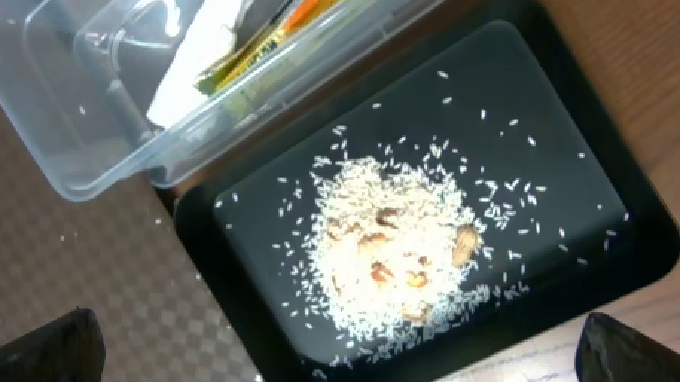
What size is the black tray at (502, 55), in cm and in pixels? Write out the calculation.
Actual size ≈ 28.3 cm
Edges: (241, 339), (608, 118)
Size in the image = sqrt((608 - 241)^2 + (339 - 118)^2) = 428 px
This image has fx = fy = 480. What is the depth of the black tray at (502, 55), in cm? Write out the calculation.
Distance = focal length * actual size / size in the image = 480 * 28.3 / 428 = 31.7 cm
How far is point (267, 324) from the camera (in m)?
0.362
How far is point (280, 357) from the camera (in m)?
0.357
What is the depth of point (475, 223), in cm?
32.1
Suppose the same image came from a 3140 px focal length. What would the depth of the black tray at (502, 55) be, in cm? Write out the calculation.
Distance = focal length * actual size / size in the image = 3140 * 28.3 / 428 = 207.6 cm
